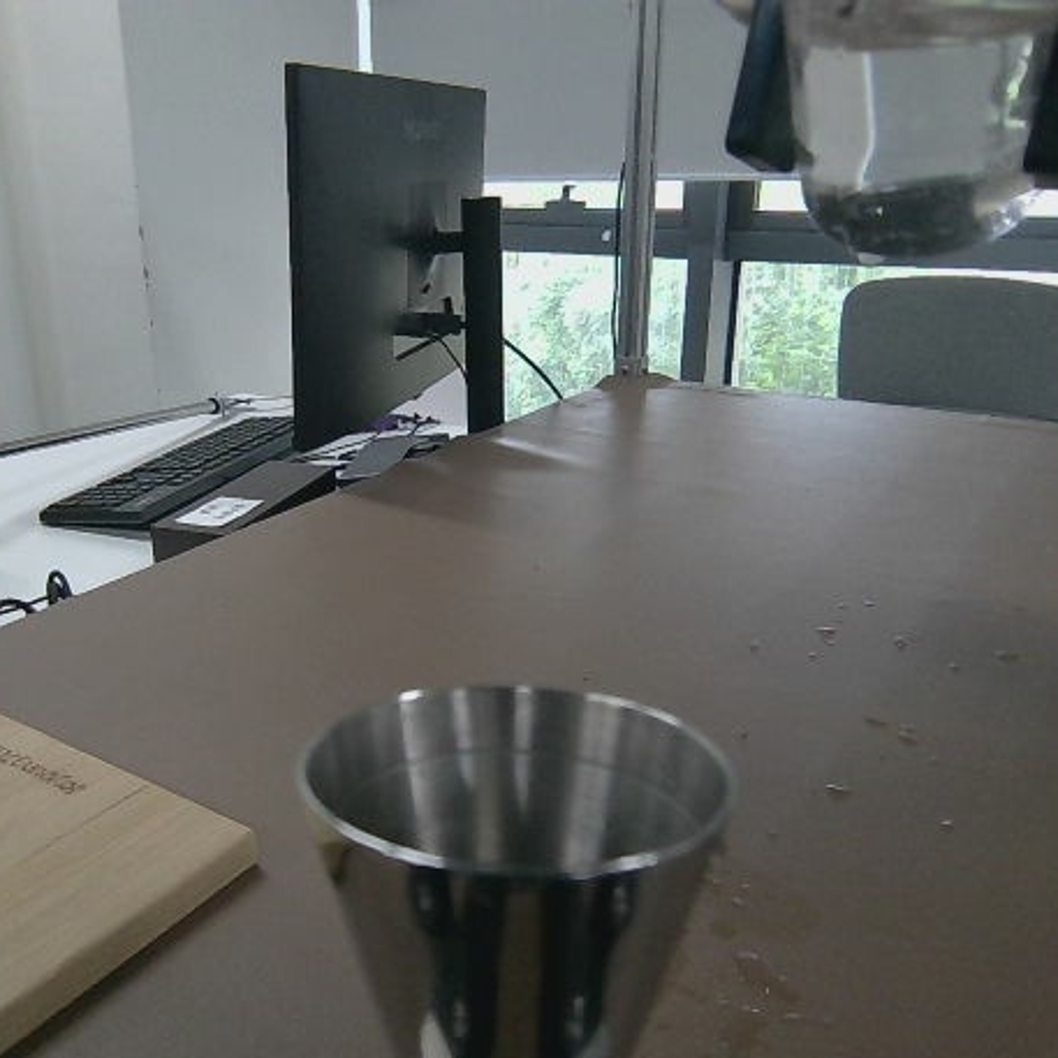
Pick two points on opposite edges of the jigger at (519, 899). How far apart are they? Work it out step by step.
Actual size: about 5.0 cm
Endpoints: (339, 899), (691, 899)
Apparent size = 691 - 339 = 352 px
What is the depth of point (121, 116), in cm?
219.8
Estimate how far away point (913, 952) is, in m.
0.399
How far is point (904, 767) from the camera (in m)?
0.517
